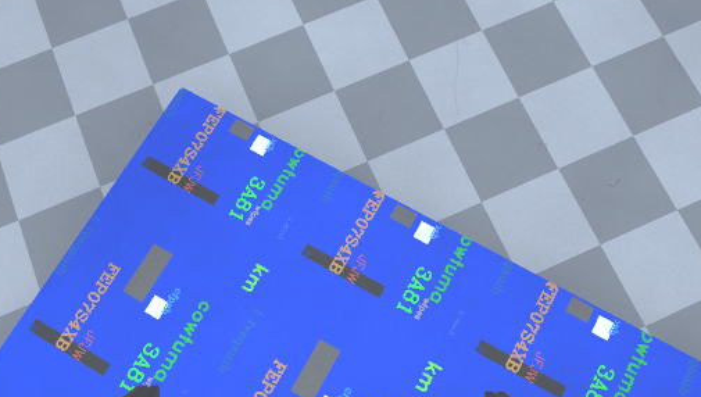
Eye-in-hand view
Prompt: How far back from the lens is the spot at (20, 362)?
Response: It's roughly 17.9 centimeters from the lens.

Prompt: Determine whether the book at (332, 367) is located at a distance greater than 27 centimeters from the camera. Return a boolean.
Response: False

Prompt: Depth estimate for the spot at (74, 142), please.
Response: It's 20.9 centimeters away.

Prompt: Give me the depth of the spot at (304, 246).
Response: The camera is 18.5 centimeters from the spot at (304, 246).

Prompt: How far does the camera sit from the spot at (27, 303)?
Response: The depth is 19.5 centimeters.

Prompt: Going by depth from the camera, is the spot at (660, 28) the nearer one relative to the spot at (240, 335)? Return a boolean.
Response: False

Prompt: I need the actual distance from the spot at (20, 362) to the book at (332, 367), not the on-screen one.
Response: About 8.2 centimeters apart.

